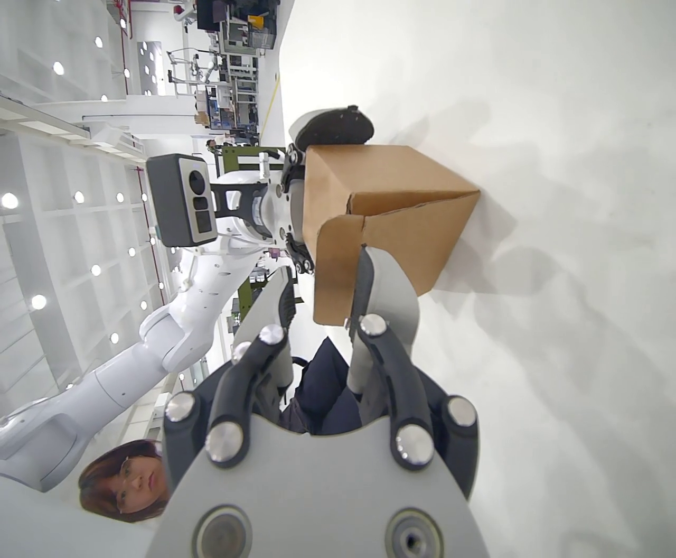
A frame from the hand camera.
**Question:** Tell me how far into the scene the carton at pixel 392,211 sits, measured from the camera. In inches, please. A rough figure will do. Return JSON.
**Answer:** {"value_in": 5}

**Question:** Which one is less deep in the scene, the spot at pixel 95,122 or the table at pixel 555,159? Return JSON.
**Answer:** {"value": "table at pixel 555,159"}

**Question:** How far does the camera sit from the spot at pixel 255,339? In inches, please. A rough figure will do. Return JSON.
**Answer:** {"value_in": 3}

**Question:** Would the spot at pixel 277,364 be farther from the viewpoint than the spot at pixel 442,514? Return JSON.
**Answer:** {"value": true}

